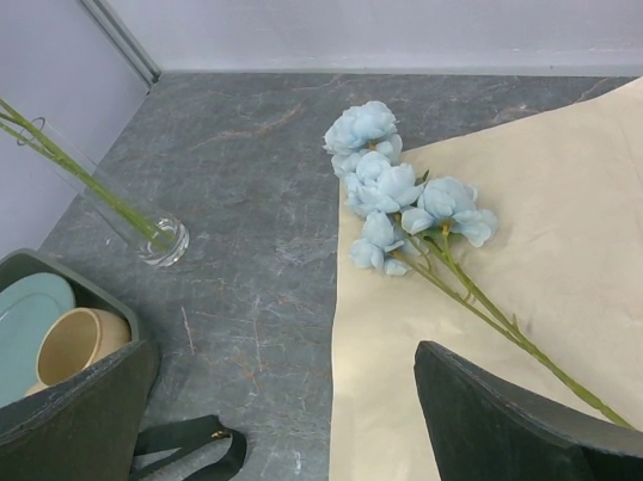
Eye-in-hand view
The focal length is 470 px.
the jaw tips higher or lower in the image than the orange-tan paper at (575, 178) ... lower
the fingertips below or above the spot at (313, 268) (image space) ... below
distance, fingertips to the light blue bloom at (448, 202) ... 27.9 centimetres
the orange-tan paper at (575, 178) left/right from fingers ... 25.8 centimetres to the right
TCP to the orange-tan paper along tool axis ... 25.7 centimetres
